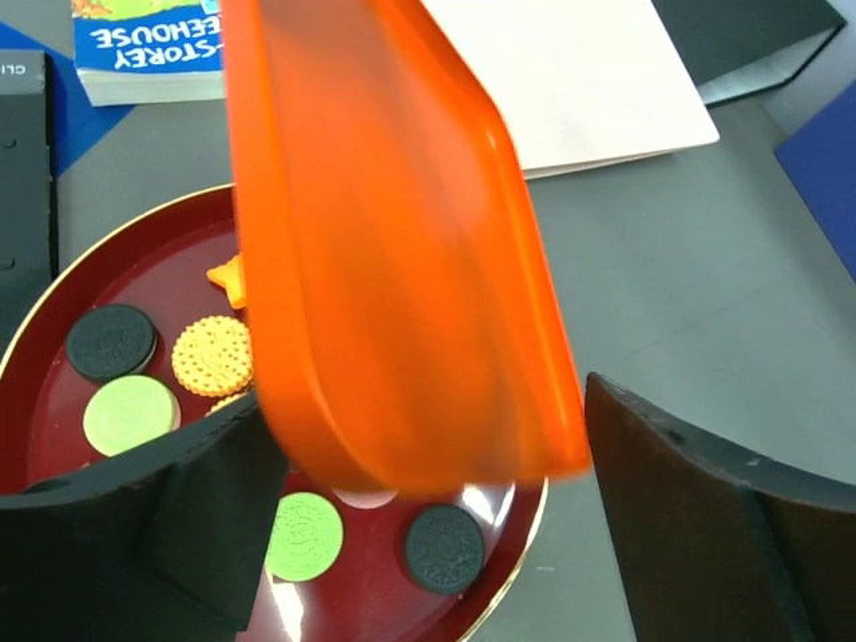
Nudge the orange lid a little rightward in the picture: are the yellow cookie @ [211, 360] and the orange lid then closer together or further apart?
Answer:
further apart
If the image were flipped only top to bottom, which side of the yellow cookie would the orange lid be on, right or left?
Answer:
right
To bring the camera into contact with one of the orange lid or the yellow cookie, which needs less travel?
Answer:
the orange lid
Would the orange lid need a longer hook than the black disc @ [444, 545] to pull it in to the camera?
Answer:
no
